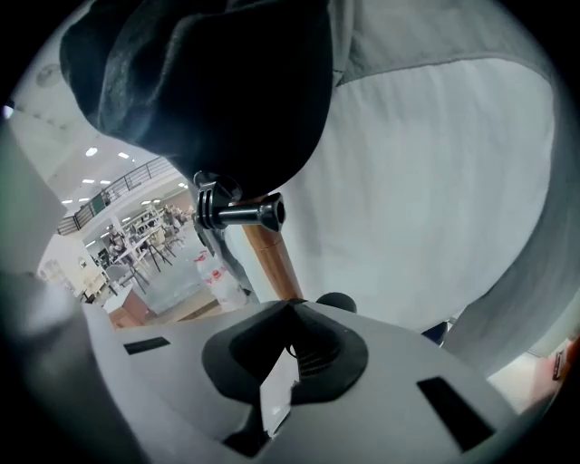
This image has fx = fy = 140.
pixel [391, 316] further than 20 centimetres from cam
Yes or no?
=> No.
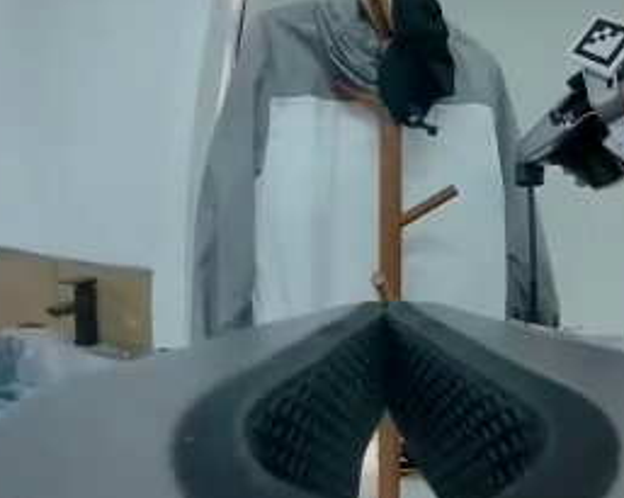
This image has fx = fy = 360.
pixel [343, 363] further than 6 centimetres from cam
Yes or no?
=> Yes.
